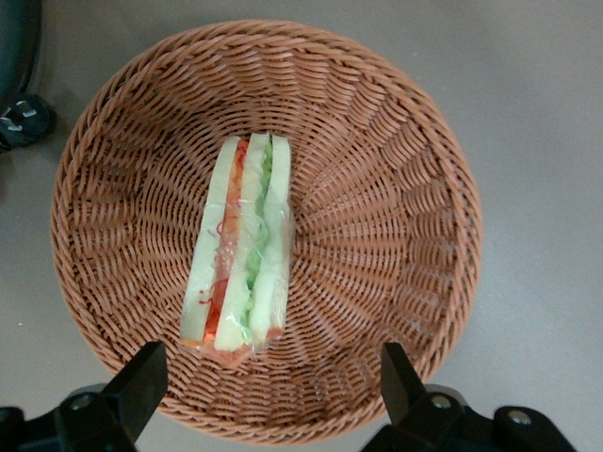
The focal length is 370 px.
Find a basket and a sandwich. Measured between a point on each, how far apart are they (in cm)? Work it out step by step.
Basket: pixel (415, 217), depth: about 26.7 cm
Sandwich: pixel (244, 254), depth: about 19.9 cm
Gap in the image plane: about 11.6 cm
Depth gap = 26.7 - 19.9 = 6.8 cm
Straight-line distance = sqrt(gap in the image plane^2 + depth gap^2) = sqrt(11.6^2 + 6.8^2) = 13.4 cm
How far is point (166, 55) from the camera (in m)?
0.225
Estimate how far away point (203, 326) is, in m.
0.178
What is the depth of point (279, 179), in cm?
23.3
